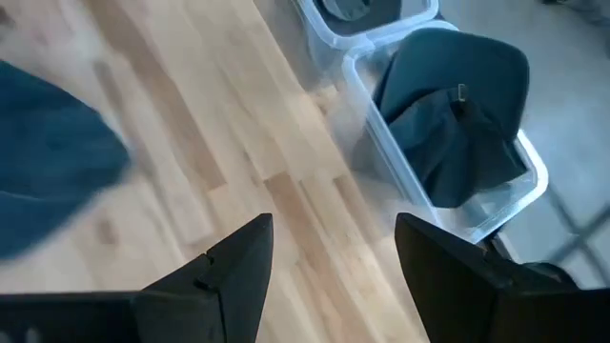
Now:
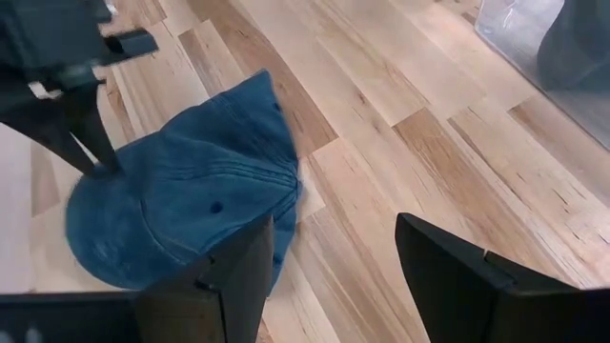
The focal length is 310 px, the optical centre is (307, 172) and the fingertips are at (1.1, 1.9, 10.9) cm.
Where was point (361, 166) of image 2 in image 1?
[242, 208]
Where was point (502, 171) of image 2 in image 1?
[324, 221]
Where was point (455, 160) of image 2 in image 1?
[298, 210]
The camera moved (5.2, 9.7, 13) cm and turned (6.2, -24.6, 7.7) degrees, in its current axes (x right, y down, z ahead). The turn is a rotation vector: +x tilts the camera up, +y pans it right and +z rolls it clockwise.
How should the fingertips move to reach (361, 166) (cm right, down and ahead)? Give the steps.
In image 1: (242, 208)
Lens distortion: small
With the camera's turn undone = (242, 208) rotated by (-6.2, 24.6, -7.7) degrees = (385, 243)
Shift in y = 243 − 166 = 77 px
Pixels from centre = 243 − 172 = 71 px
Depth = (focal length × move down − pixels from centre × move ahead) / shift = (310 × 9.7 − 71 × 13) / 77 = (3007 − 923) / 77 = 2084 / 77 = 27.1 cm
Right of the camera = (x − centre x) × depth / focal length = (361 − 307) × 27.1 / 310 = 4.7 cm
Down from the camera = (y − centre y) × depth / focal length = (166 − 172) × 27.1 / 310 = -0.5 cm
From the fingertips = (right, down, depth) − fingertips = (4.7, -0.5, 27.1) − (1.1, 1.9, 10.9) = (3.6, -2.4, 16.2) cm
Is that point where the fingertips would close? no
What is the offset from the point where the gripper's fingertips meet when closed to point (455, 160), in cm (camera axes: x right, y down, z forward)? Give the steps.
In image 1: (298, 210)
Lens distortion: small
With the camera's turn undone = (298, 210) rotated by (-6.2, 24.6, -7.7) degrees = (448, 241)
Shift in y = 241 − 160 = 81 px
Pixels from centre = 241 − 172 = 69 px
Depth = (focal length × move down − pixels from centre × move ahead) / shift = (310 × 9.7 − 69 × 13) / 81 = (3007 − 897) / 81 = 2110 / 81 = 26.0 cm
Right of the camera = (x − centre x) × depth / focal length = (455 − 307) × 26.0 / 310 = 12.4 cm
Down from the camera = (y − centre y) × depth / focal length = (160 − 172) × 26.0 / 310 = -1.0 cm
From the fingertips = (right, down, depth) − fingertips = (12.4, -1.0, 26.0) − (1.1, 1.9, 10.9) = (11.3, -2.9, 15.1) cm
Is that point where the fingertips would close? no
